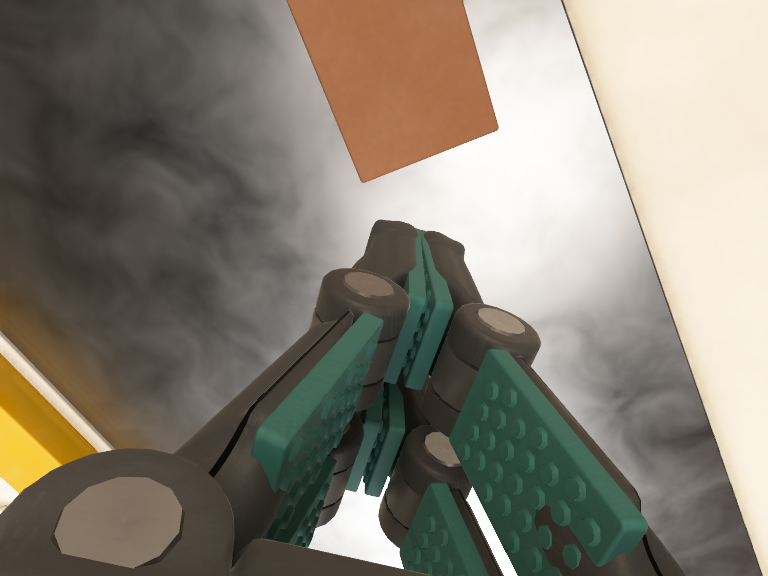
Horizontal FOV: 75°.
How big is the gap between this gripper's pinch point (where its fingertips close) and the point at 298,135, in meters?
0.213

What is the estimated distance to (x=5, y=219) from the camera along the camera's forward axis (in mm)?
330

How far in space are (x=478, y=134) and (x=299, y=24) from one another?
119mm

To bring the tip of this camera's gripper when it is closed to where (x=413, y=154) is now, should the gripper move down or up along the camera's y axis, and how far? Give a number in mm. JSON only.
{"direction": "up", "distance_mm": 94}

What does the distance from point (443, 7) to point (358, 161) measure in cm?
9.6

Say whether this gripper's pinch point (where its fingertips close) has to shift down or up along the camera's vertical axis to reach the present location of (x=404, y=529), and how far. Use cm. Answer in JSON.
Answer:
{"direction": "down", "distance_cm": 3.6}

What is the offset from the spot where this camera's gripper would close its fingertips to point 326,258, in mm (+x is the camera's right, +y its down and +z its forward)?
(-41, -32, 209)

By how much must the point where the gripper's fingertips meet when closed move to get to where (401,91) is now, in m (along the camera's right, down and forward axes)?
(0.008, -0.127, 0.161)

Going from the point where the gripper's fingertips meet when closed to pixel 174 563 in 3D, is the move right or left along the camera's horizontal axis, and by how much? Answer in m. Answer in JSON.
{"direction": "left", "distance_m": 0.017}

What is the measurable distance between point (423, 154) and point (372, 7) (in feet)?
0.277

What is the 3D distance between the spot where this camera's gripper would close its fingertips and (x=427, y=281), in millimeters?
29

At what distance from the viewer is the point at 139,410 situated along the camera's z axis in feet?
1.288

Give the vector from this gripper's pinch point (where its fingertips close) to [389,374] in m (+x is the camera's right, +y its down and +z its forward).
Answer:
(-0.001, 0.005, -0.031)

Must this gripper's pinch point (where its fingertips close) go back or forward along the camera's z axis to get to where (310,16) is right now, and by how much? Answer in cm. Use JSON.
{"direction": "forward", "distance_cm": 14.6}

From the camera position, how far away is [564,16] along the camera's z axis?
0.276 metres

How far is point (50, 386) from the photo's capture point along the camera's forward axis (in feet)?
1.252

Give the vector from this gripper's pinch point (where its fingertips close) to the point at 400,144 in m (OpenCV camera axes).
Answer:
(0.008, -0.099, 0.173)

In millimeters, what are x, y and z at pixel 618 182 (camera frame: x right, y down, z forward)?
(148, -66, 313)

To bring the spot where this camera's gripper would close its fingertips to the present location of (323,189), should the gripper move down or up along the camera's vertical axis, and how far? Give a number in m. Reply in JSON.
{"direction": "up", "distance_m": 0.075}

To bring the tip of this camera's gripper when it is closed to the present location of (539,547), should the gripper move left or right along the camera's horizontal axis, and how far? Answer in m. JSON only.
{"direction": "right", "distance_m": 0.018}
